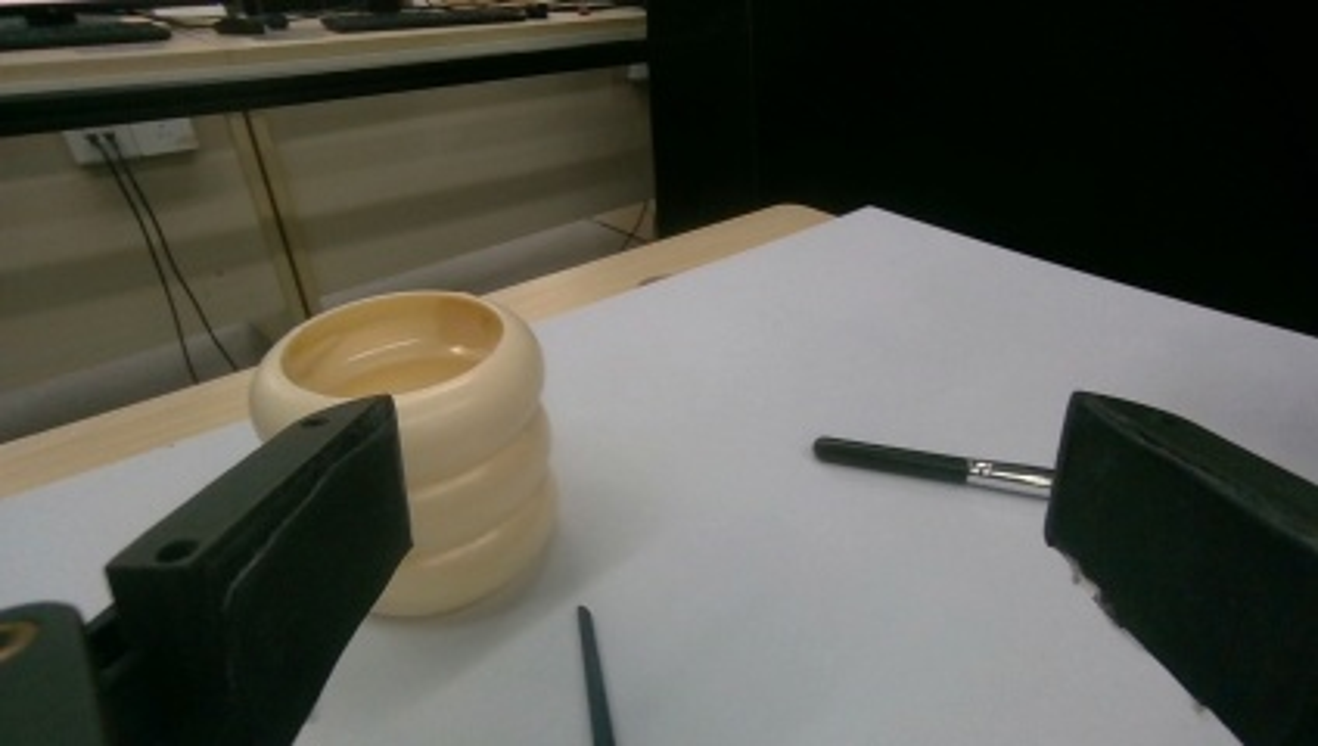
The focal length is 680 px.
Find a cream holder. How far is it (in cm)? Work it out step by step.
Pixel: (433, 349)
Edges: (343, 306), (524, 574)
Size in the image = √((524 - 343)² + (574 - 306)²) = 323 px
True size ≈ 12.9 cm
Distance from the camera = focal length · true size / size in the image = 680 · 12.9 / 323 = 27.2 cm
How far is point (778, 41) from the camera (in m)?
1.394
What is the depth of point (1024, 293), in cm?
50.5
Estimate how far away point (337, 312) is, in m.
0.264
